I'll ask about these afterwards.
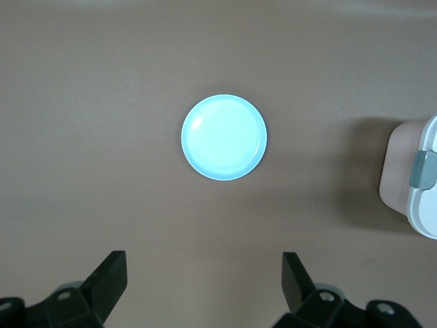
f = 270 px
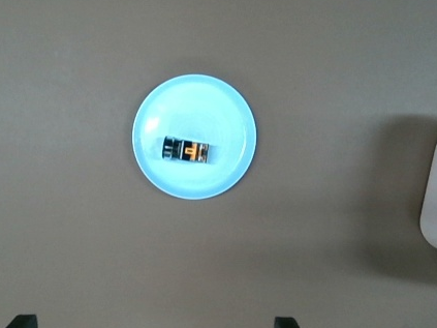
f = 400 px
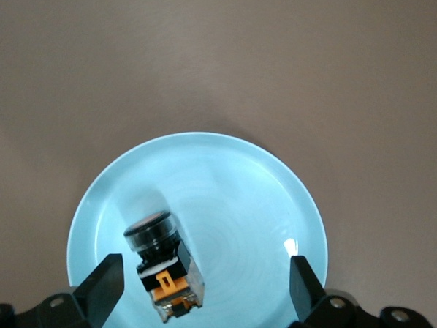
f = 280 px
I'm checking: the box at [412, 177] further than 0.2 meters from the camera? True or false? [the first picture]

True

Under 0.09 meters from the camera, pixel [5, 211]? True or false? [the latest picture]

False

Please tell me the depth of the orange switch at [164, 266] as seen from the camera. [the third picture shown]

0.18 meters.

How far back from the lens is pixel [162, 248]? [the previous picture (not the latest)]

Roughly 0.62 meters.

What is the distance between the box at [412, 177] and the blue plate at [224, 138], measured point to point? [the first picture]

About 0.36 meters apart.

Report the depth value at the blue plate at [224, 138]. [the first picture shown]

Around 0.59 meters.

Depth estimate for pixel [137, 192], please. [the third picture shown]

Depth: 0.21 meters.

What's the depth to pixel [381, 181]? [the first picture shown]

0.59 meters or so.

